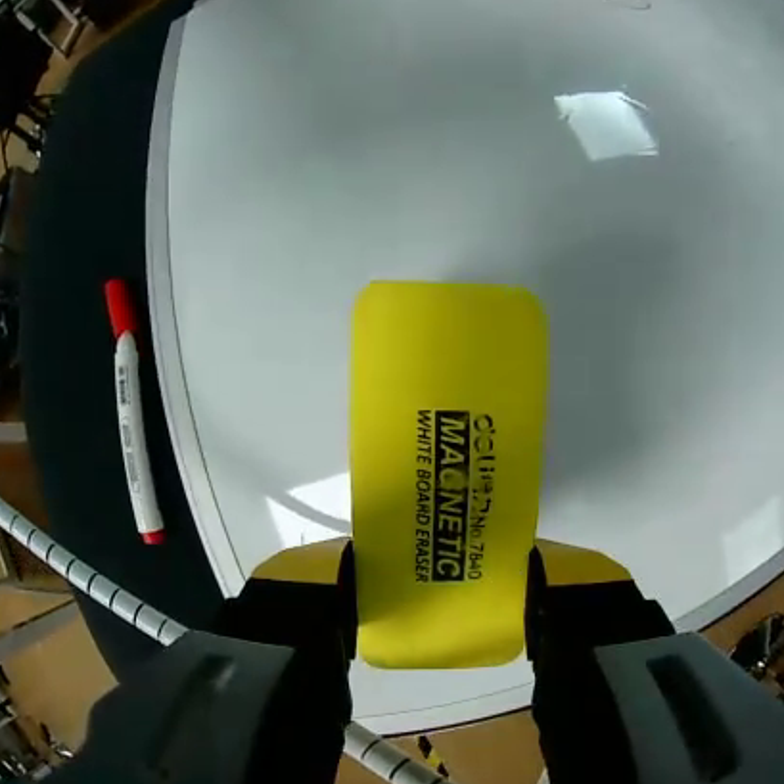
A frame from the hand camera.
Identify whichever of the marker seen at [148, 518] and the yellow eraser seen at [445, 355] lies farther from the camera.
The marker.
